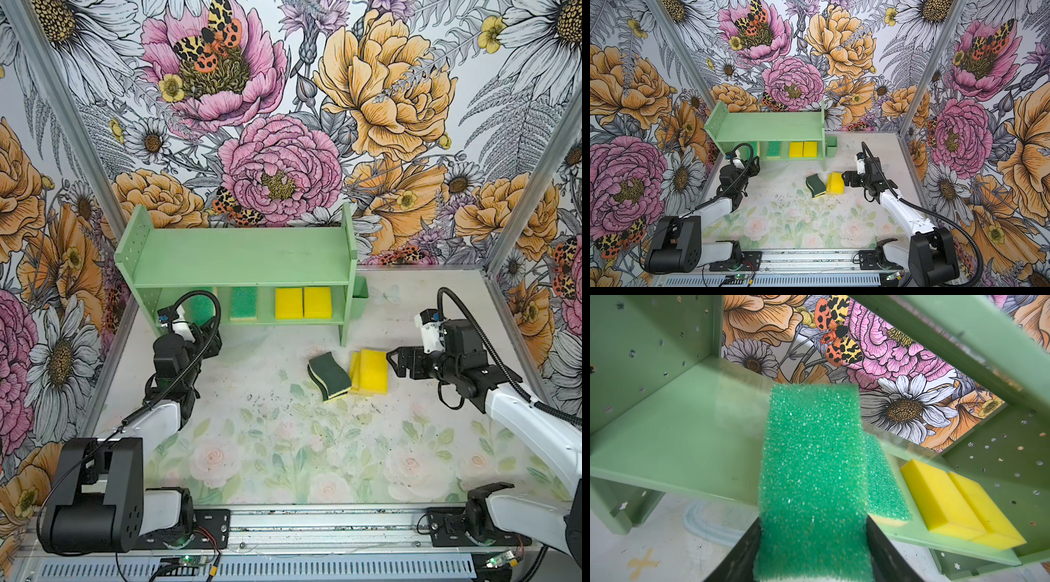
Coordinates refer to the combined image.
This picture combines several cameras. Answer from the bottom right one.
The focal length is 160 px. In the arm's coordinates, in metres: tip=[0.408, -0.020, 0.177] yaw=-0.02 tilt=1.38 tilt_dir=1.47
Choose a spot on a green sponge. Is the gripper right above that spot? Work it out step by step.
Green sponge: at (813, 456)
Going straight down, the gripper lands at: (813, 526)
Error right in the image: about -0.013 m
Error up in the image: about 0.021 m
Image right, in the arm's axes = (cos(yaw), sin(yaw)) = (cos(-0.02), sin(-0.02)) = (1.000, -0.020)
Image up, in the arm's axes = (-sin(yaw), cos(yaw)) = (0.020, 1.000)
Move = error right * image right + error up * image up = -0.013 * (1.000, -0.020) + 0.021 * (0.020, 1.000) = (-0.013, 0.021) m
Target = tip + move = (0.408, -0.020) + (-0.013, 0.021) = (0.395, 0.001) m
Distance to move = sqrt((-0.013)^2 + 0.021^2) = 0.025 m
Lined up (within 0.02 m)? 0.025 >= 0.02, so no
